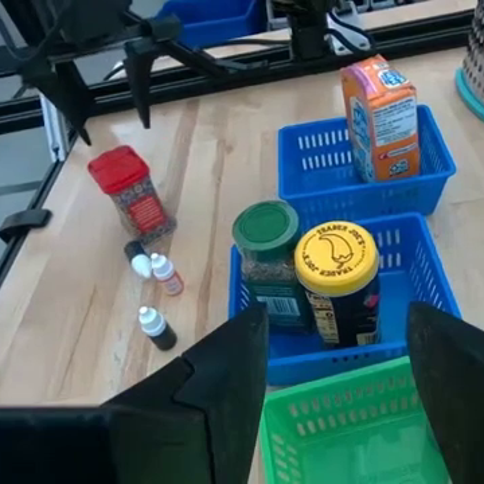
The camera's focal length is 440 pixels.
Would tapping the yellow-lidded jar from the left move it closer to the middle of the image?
no
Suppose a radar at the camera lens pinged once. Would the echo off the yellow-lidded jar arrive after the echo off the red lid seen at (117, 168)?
no
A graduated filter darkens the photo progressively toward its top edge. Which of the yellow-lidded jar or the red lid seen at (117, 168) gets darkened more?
the red lid
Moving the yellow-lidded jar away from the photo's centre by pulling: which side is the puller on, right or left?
right
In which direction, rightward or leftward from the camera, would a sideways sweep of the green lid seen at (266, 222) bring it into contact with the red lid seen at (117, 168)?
leftward
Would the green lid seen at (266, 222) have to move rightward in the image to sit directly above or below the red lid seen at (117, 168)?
no
